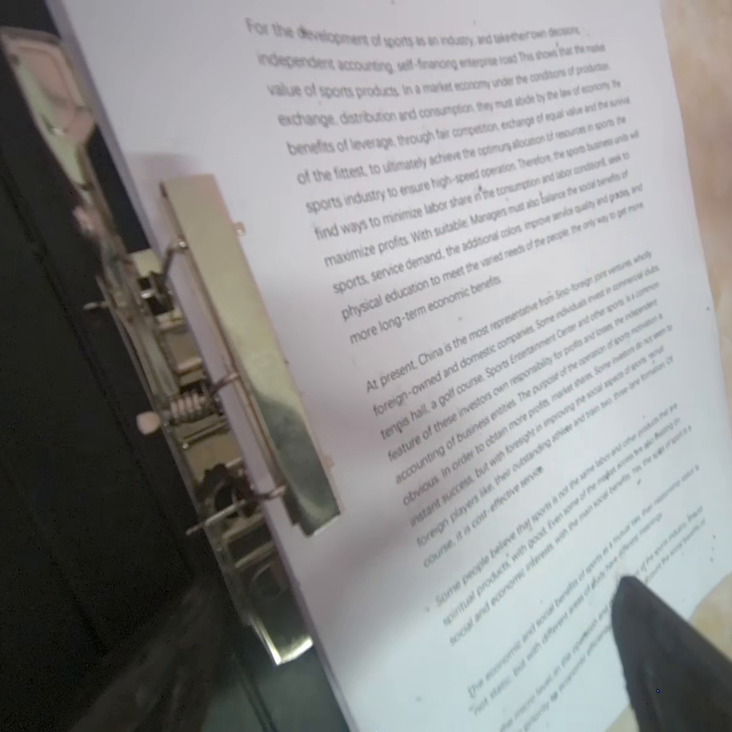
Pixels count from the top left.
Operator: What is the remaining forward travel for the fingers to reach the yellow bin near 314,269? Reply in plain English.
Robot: I'd need a view that shows the yellow bin, and this one doesn't.
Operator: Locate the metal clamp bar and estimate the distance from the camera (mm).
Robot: 248,354, 91 mm
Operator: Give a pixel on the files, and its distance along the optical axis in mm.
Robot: 475,254, 131 mm
